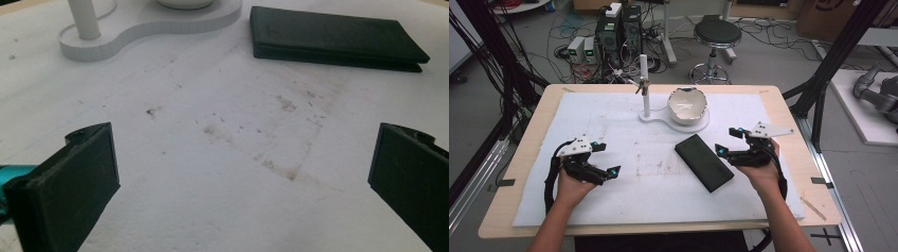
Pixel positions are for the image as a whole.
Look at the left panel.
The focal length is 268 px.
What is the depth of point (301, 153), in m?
0.20
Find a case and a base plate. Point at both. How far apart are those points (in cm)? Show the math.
Case: pixel (334, 39), depth ≈ 28.8 cm
Base plate: pixel (143, 28), depth ≈ 29.2 cm
Gap across the image ≈ 20.8 cm
Depth gap = 29.2 − 28.8 = 0.4 cm
Total distance = √(gap across the image² + depth gap²) = √(20.8² + 0.4²) = 20.8 cm
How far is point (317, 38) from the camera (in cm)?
28.7
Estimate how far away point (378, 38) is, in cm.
29.9
